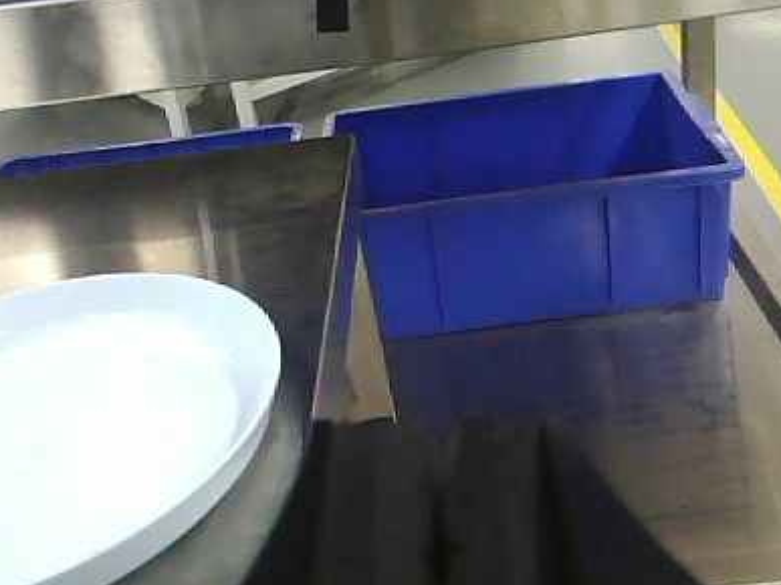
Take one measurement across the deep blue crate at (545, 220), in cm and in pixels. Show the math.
True span ≈ 28.3 cm
Edge pixels: (529, 90), (558, 316)
Span in pixels = sqrt((558 - 529)^2 + (316 - 90)^2) = 228 px
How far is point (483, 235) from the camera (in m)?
1.142
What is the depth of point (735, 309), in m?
1.160
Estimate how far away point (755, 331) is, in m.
1.110
